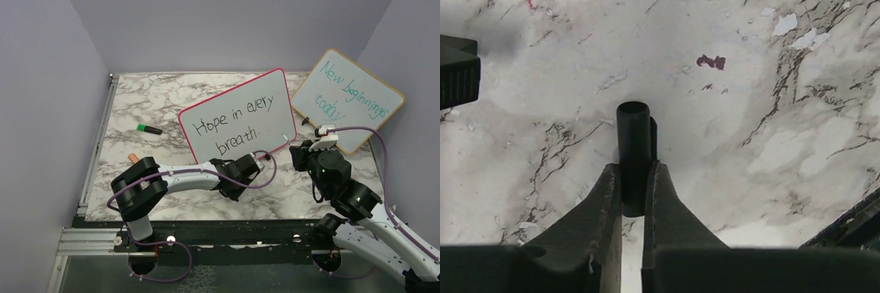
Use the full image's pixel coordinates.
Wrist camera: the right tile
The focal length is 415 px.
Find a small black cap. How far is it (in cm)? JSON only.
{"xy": [634, 130], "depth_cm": 13.7}
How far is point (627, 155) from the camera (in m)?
0.142
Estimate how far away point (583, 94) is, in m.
0.137
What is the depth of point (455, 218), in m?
0.156
